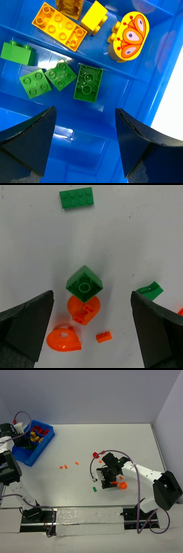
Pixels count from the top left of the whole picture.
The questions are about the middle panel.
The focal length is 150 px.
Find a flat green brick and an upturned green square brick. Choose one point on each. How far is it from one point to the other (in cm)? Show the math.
Flat green brick: pixel (76, 197), depth: about 14.6 cm
Upturned green square brick: pixel (84, 283), depth: about 17.3 cm
Difference in the image plane: about 8.6 cm
Depth difference = 17.3 - 14.6 = 2.7 cm
Distance = sqrt(difference in the image plane^2 + depth difference^2) = sqrt(8.6^2 + 2.7^2) = 9.0 cm
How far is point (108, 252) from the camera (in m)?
0.18
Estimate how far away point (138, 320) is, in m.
0.12
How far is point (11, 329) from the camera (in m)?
0.08
